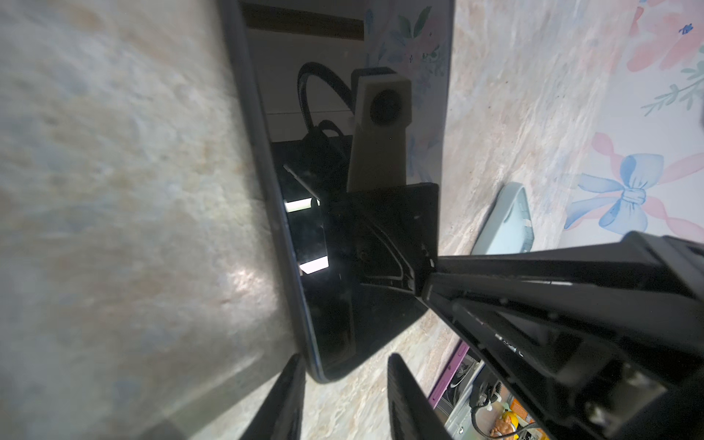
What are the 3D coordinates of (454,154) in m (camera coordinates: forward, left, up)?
(0.138, -0.061, 0.037)

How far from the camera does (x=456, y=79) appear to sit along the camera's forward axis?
0.391 feet

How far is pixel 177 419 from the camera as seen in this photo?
0.07 metres

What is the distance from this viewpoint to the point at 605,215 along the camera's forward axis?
0.49 m

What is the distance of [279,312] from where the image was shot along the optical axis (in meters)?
0.09

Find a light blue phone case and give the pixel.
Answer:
(506, 221)

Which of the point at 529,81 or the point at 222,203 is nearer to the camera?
the point at 222,203

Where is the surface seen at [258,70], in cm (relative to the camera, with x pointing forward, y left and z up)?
(6.1, 2.1, 3.6)

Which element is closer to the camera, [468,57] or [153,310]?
[153,310]

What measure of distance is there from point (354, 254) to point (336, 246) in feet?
0.03

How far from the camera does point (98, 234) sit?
0.171 ft

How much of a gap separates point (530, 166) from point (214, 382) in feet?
0.95

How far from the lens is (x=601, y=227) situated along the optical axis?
0.50 meters

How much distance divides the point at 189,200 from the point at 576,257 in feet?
0.46

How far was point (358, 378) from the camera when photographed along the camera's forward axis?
138mm

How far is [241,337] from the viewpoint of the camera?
0.08m

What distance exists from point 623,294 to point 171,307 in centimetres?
13.8

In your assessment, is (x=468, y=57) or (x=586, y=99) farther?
(x=586, y=99)
